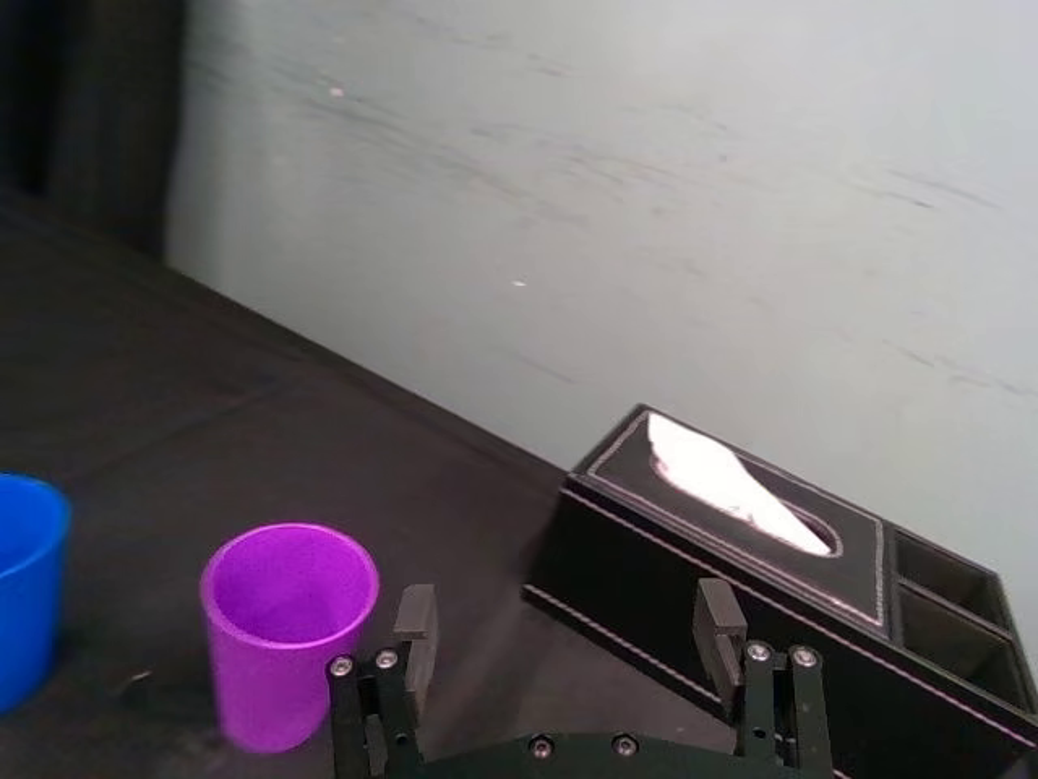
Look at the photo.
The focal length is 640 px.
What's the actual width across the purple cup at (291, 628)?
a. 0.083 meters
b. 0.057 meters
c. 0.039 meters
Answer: b. 0.057 meters
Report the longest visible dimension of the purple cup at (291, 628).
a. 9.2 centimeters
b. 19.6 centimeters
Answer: a. 9.2 centimeters
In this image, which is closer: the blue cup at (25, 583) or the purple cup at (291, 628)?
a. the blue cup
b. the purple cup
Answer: a. the blue cup
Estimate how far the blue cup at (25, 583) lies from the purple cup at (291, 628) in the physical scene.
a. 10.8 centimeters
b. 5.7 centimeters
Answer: a. 10.8 centimeters
